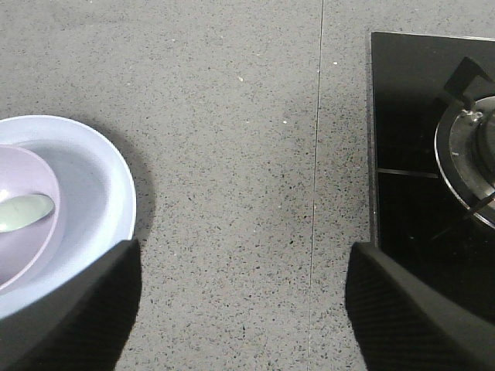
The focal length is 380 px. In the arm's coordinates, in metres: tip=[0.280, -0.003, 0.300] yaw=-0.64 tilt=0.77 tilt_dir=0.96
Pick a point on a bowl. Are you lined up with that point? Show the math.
Bowl: pixel (28, 247)
Going straight down, the gripper lands at: (249, 313)
Gap right in the image ≈ -0.200 m
Gap up in the image ≈ 0.054 m
Image right, in the arm's axes = (cos(yaw), sin(yaw)) = (cos(-0.64), sin(-0.64)) = (0.802, -0.597)
Image up, in the arm's axes = (-sin(yaw), cos(yaw)) = (0.597, 0.802)
Move = gap right * image right + gap up * image up = -0.200 * (0.802, -0.597) + 0.054 * (0.597, 0.802) = (-0.128, 0.163) m
Goal = tip + move = (0.280, -0.003) + (-0.128, 0.163) = (0.152, 0.160) m
Length of the move = sqrt((-0.128)^2 + 0.163^2) = 0.207 m
Lined up (within 0.02 m)? 0.207 >= 0.02, so no
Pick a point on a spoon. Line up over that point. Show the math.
Spoon: pixel (21, 210)
Going straight down, the gripper lands at: (249, 313)
Gap right in the image ≈ -0.201 m
Gap up in the image ≈ 0.082 m
Image right, in the arm's axes = (cos(yaw), sin(yaw)) = (cos(-0.64), sin(-0.64)) = (0.802, -0.597)
Image up, in the arm's axes = (-sin(yaw), cos(yaw)) = (0.597, 0.802)
Move = gap right * image right + gap up * image up = -0.201 * (0.802, -0.597) + 0.082 * (0.597, 0.802) = (-0.112, 0.186) m
Goal = tip + move = (0.280, -0.003) + (-0.112, 0.186) = (0.168, 0.183) m
Length of the move = sqrt((-0.112)^2 + 0.186^2) = 0.217 m
Lined up before moving (within 0.02 m)? 0.217 >= 0.02, so no
